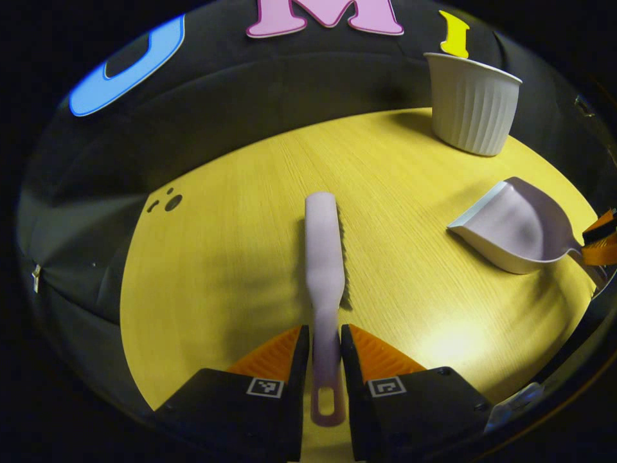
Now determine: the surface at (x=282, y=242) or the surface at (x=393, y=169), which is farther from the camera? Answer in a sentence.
Between the surface at (x=282, y=242) and the surface at (x=393, y=169), the object deeper in the scene is the surface at (x=393, y=169).
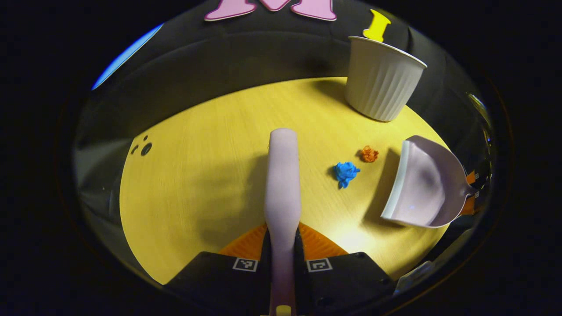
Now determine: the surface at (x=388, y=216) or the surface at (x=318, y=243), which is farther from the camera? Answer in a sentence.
Between the surface at (x=388, y=216) and the surface at (x=318, y=243), the object deeper in the scene is the surface at (x=388, y=216).
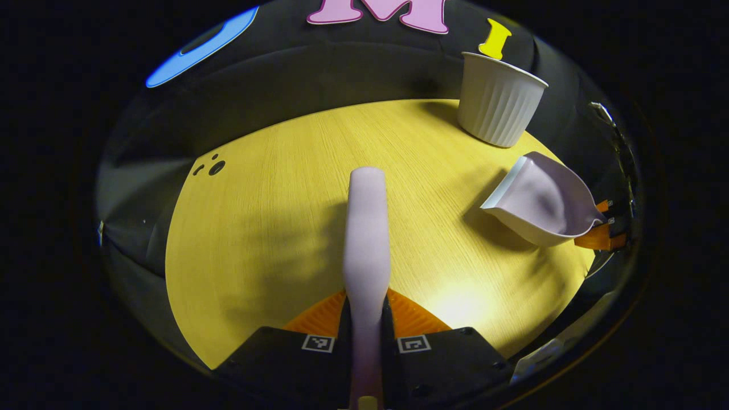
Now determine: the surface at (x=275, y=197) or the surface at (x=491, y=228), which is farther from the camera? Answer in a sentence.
Between the surface at (x=275, y=197) and the surface at (x=491, y=228), the object deeper in the scene is the surface at (x=275, y=197).
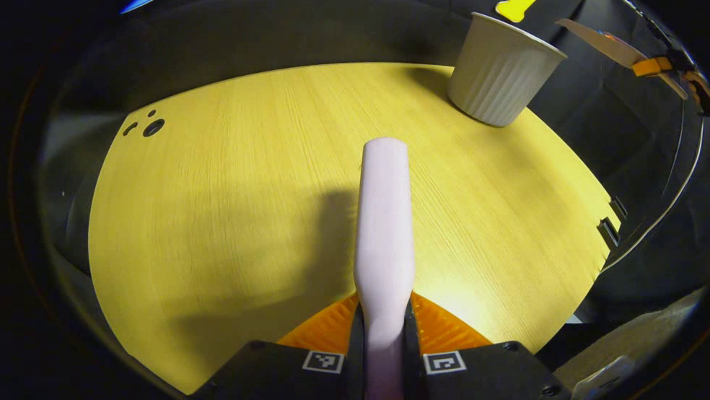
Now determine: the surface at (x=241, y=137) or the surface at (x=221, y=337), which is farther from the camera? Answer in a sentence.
Between the surface at (x=241, y=137) and the surface at (x=221, y=337), the object deeper in the scene is the surface at (x=241, y=137).
